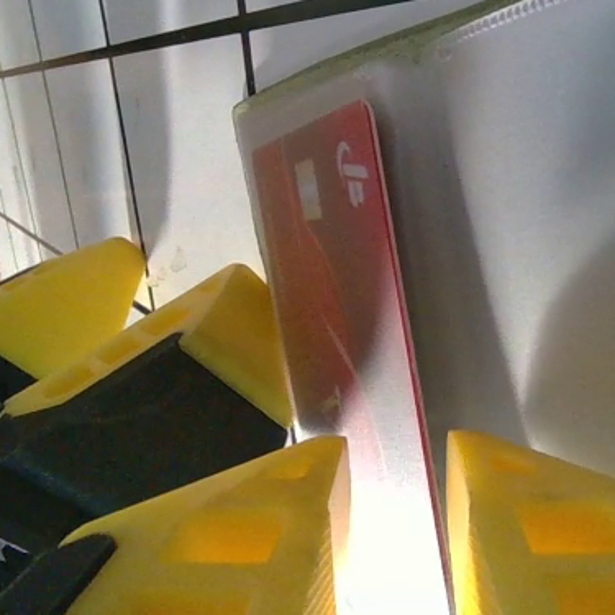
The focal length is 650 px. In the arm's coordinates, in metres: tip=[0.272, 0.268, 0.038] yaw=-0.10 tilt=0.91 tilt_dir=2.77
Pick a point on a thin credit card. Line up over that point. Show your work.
Thin credit card: pixel (333, 263)
Spot straight below the gripper: (509, 409)
Gap right in the image ≈ -0.031 m
Gap up in the image ≈ 0.021 m
Image right, in the arm's axes = (cos(yaw), sin(yaw)) = (cos(-0.10), sin(-0.10)) = (0.995, -0.100)
Image up, in the arm's axes = (-sin(yaw), cos(yaw)) = (0.100, 0.995)
Move = gap right × image right + gap up × image up = -0.031 × (0.995, -0.100) + 0.021 × (0.100, 0.995) = (-0.029, 0.024) m
Target = tip + move = (0.272, 0.268) + (-0.029, 0.024) = (0.243, 0.292) m
Distance to move = √((-0.029)² + 0.024²) = 0.038 m
Lined up before moving (within 0.02 m)? 0.038 ≥ 0.02, so no
